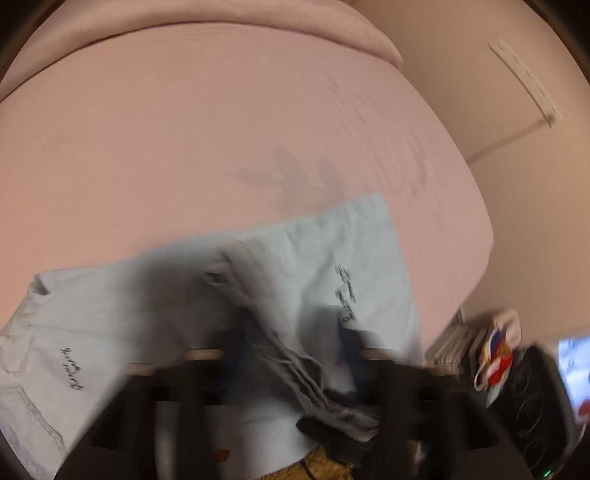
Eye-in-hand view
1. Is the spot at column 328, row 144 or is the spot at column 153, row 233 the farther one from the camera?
spot at column 328, row 144
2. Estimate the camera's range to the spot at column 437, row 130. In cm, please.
41.1
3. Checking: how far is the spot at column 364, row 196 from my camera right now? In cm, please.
22.5
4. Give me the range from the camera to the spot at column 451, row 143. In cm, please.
43.3
